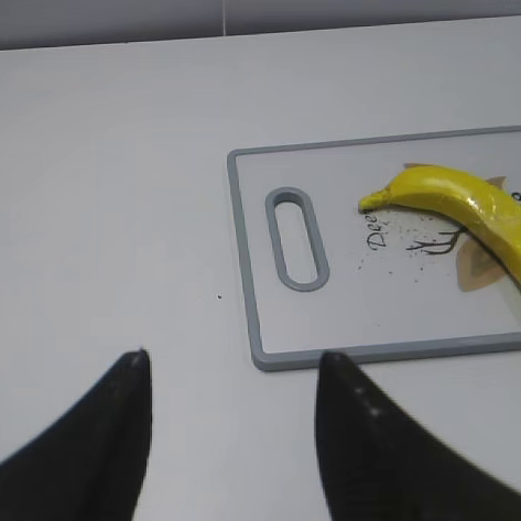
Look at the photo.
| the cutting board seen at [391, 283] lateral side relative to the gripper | Right |
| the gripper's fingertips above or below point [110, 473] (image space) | Above |
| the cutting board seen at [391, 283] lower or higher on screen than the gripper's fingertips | Higher |
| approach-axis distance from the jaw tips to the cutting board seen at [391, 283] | 27.0 cm |
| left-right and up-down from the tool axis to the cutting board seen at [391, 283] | 12.2 cm to the right, 9.4 cm down |
